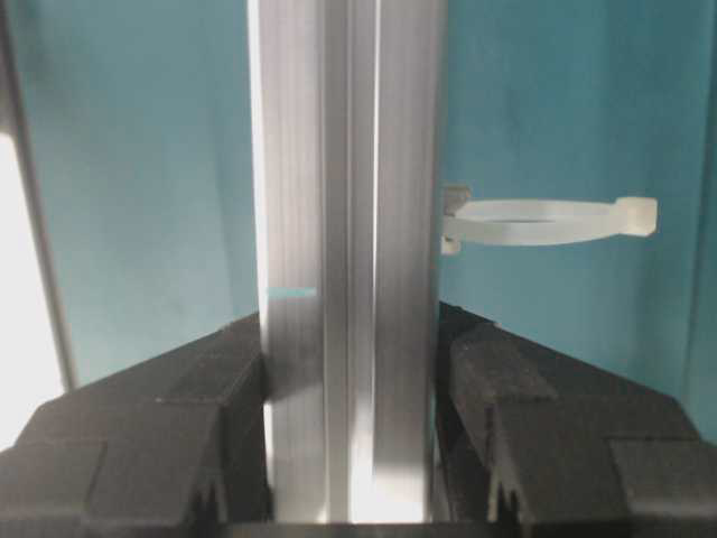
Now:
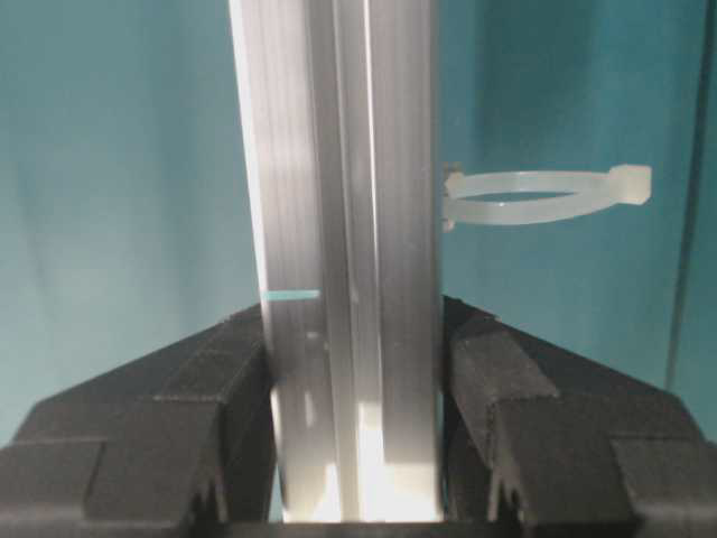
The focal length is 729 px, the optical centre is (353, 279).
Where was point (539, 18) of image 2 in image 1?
[581, 73]
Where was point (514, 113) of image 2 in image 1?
[565, 140]
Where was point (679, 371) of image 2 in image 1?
[703, 336]
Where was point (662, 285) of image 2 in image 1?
[685, 267]
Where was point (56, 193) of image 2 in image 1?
[241, 204]
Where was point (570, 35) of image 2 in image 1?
[604, 84]
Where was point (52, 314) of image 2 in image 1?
[233, 291]
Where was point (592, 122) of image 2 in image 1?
[623, 145]
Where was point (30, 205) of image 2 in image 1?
[223, 212]
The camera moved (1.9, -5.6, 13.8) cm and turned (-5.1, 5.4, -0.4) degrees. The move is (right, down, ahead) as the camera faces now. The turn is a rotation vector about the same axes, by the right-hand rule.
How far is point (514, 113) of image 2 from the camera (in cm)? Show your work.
In image 1: (565, 140)
Lens distortion: small
With the camera's turn undone = (565, 140) rotated by (5.1, -5.4, 0.4) degrees = (497, 77)
Disparity in y = 77 - 113 = -36 px
Pixels from centre = 77 - 279 = -202 px
Depth = (focal length * move down - pixels from centre * move ahead) / disparity = (729 * (-5.6) - (-202) * 13.8) / (-36) = (-4082.4 - (-2787.6)) / (-36) = -1294.8 / (-36) = 36.0 cm
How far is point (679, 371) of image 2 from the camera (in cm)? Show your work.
In image 1: (703, 336)
Lens distortion: small
With the camera's turn undone = (703, 336) rotated by (5.1, -5.4, 0.4) degrees = (621, 272)
Disparity in y = 272 - 371 = -99 px
Pixels from centre = 272 - 279 = -7 px
Depth = (focal length * move down - pixels from centre * move ahead) / disparity = (729 * (-5.6) - (-7) * 13.8) / (-99) = (-4082.4 - (-96.6)) / (-99) = -3985.8 / (-99) = 40.3 cm
